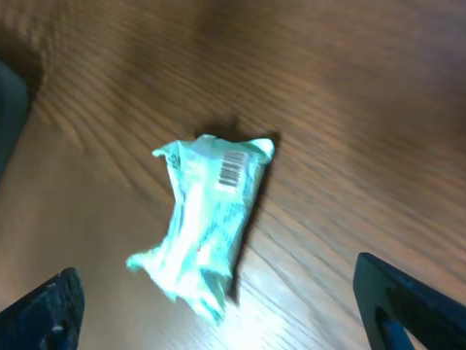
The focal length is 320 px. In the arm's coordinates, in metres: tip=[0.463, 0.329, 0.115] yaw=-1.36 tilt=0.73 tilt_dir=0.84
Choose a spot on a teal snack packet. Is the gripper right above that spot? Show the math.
Teal snack packet: pixel (216, 166)
Going straight down, the gripper lands at: (299, 253)
Offset right in the picture ≈ -0.043 m
Offset up in the picture ≈ 0.054 m
Picture right, in the arm's axes = (cos(yaw), sin(yaw)) = (cos(-1.36), sin(-1.36)) = (0.209, -0.978)
Picture up, in the arm's axes = (-sin(yaw), cos(yaw)) = (0.978, 0.209)
Move = offset right × picture right + offset up × picture up = -0.043 × (0.209, -0.978) + 0.054 × (0.978, 0.209) = (0.044, 0.053) m
Target = tip + move = (0.463, 0.329) + (0.044, 0.053) = (0.507, 0.382) m
Length of the move = √(0.044² + 0.053²) = 0.069 m
Lined up (within 0.02 m)? 0.069 ≥ 0.02, so no
